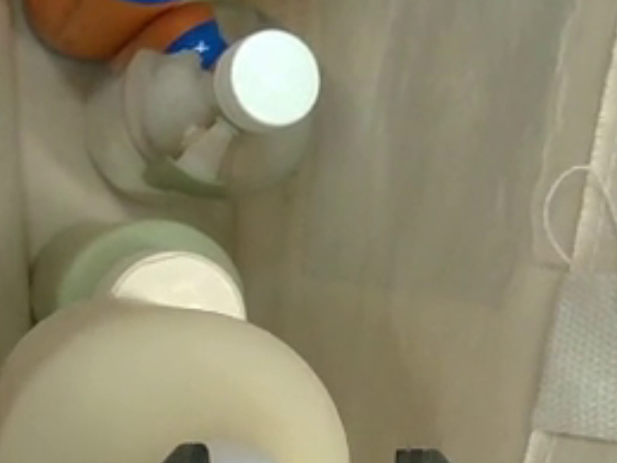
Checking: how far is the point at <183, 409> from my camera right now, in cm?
17.8 cm.
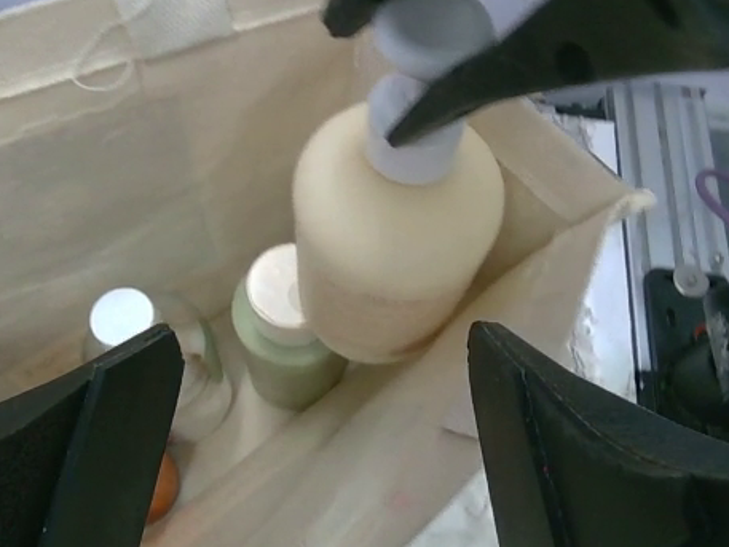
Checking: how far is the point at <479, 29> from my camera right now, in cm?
14.8 cm.
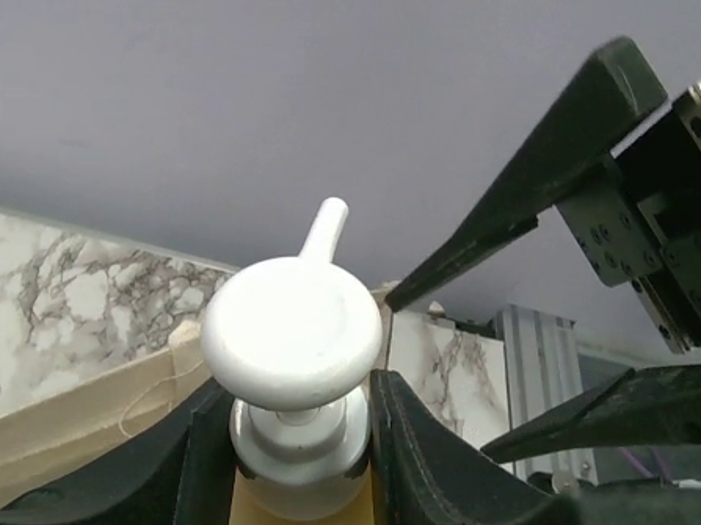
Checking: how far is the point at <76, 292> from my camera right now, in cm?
57.6 cm.
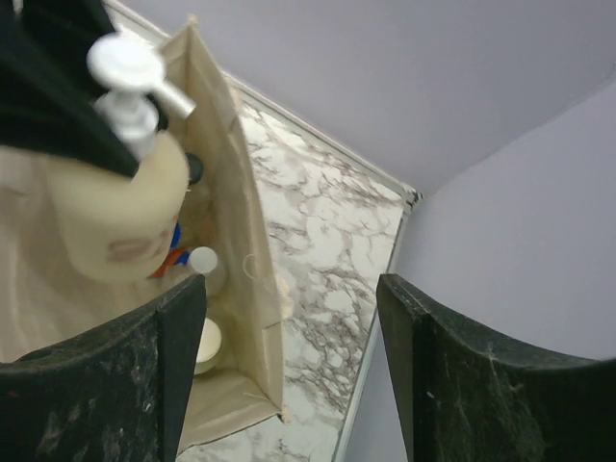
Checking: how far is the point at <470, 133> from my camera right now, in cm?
65.9 cm.
